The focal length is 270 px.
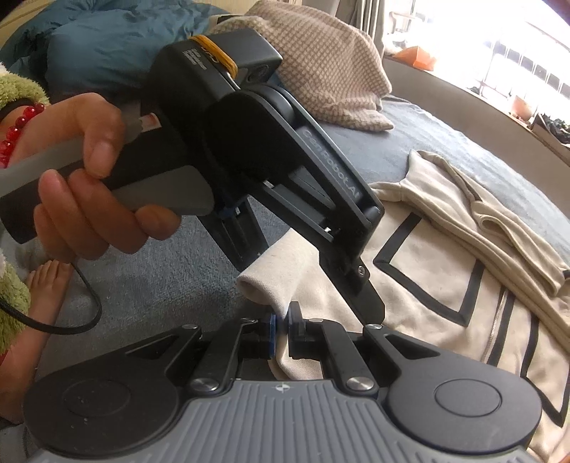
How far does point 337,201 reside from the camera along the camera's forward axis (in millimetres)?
102

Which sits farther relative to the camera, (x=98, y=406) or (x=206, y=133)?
(x=206, y=133)

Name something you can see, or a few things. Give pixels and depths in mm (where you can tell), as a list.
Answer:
- checked beige blanket [328,64]: 475 mm
- blue duvet [100,46]

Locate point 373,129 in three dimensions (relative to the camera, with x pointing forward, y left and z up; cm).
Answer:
(50.3, -18.9, 24.6)

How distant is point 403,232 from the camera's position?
28.7cm

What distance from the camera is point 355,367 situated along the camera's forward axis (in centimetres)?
6.5

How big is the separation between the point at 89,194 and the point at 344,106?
0.550 meters

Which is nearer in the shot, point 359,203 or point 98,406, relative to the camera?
point 98,406

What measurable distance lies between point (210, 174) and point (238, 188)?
0.052 feet

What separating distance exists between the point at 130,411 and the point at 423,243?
12.16 inches

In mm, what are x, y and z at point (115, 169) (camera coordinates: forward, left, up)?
(100, 77, 35)

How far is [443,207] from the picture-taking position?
1.019ft

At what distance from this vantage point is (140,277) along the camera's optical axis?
0.698 feet

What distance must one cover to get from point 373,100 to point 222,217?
2.020 feet

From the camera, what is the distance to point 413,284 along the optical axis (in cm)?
23.3

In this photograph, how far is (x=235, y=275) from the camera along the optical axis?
228 millimetres

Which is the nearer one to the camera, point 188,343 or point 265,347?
point 188,343

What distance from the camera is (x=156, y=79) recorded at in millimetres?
107
